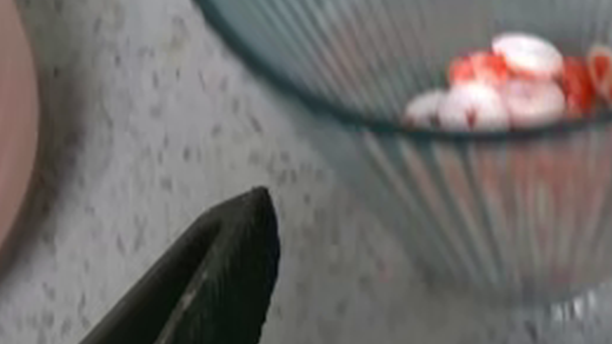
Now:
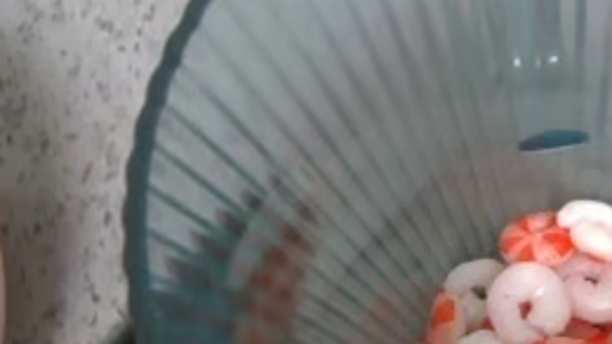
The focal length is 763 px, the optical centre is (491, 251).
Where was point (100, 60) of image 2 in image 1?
out of view
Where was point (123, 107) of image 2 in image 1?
out of view
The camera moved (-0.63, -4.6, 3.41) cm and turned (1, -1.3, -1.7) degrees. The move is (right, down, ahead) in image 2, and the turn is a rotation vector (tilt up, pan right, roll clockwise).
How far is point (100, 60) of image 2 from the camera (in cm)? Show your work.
Same point in image 1: out of view, so can't triangulate
Estimated depth ≈ 20.2 cm
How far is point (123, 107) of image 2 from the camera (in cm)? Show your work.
Same point in image 1: out of view, so can't triangulate
Estimated depth ≈ 19.7 cm
